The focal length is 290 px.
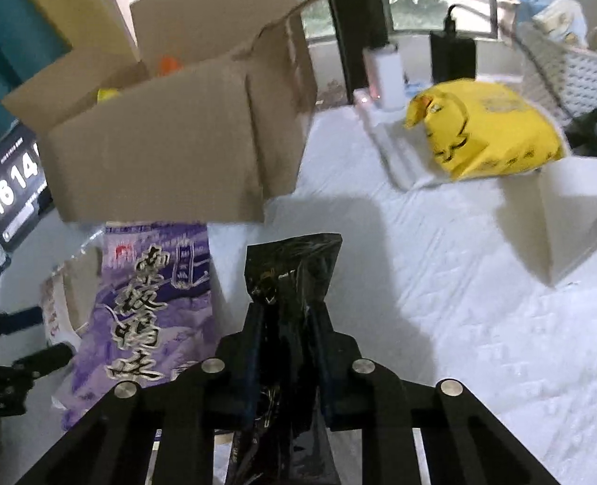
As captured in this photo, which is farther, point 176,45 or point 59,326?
point 176,45

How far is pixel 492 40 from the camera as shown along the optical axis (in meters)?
1.176

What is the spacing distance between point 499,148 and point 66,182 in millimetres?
370

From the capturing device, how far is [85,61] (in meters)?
0.284

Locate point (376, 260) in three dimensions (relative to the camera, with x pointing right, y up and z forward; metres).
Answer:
(0.050, -0.012, 0.183)

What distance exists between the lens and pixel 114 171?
0.661 feet

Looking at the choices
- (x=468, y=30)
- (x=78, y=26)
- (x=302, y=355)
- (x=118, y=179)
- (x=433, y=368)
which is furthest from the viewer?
(x=468, y=30)

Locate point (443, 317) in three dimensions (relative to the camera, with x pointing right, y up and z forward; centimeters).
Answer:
(8.3, -4.3, 14.8)

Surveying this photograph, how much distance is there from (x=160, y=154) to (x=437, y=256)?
20.2 centimetres

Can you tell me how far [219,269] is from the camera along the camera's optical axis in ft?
0.680

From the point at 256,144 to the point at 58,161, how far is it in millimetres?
218

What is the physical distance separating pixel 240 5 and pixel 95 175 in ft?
0.956

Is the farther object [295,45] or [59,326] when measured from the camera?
[295,45]

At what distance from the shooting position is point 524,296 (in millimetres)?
136

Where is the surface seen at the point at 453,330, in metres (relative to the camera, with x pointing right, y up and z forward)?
(0.087, -0.050, 0.141)

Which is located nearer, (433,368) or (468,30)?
(433,368)

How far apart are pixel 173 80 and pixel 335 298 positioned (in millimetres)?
173

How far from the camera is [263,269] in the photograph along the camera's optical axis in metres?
0.120

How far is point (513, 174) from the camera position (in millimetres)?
193

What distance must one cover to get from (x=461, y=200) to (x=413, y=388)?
170 millimetres

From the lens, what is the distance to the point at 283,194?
0.237 meters

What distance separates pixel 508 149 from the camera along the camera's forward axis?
143mm

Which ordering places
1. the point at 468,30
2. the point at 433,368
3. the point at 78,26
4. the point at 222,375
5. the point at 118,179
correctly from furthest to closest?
the point at 468,30 → the point at 78,26 → the point at 118,179 → the point at 433,368 → the point at 222,375
